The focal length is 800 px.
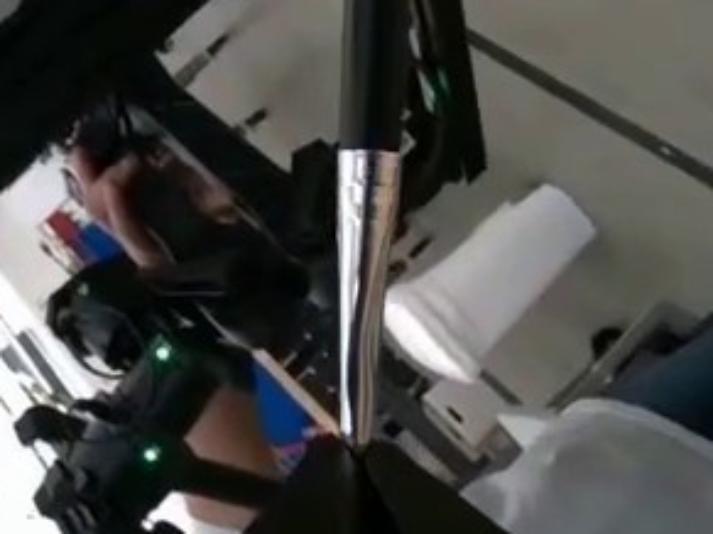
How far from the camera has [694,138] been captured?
1781mm

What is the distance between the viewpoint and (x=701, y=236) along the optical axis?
2021mm

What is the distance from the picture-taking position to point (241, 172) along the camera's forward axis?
0.53 meters

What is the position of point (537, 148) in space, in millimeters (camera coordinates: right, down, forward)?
(496, -325, 2304)

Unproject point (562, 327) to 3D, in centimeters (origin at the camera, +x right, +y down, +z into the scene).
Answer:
(76.2, 23.2, 305.5)

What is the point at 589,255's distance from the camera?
254.2 cm

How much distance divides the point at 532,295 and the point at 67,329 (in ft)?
6.48

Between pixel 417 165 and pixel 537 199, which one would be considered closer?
pixel 417 165

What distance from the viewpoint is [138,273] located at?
503 millimetres

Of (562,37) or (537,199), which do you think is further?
(537,199)

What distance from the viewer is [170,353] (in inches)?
18.57

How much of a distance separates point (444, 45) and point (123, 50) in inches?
8.59

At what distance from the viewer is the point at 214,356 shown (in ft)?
1.59

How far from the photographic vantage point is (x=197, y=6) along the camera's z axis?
12.38 inches

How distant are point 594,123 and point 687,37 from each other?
0.44 metres

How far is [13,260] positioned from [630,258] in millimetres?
4893

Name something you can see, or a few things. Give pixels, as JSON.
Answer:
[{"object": "paintbrush", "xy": [361, 165]}]

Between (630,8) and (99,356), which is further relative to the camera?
(630,8)
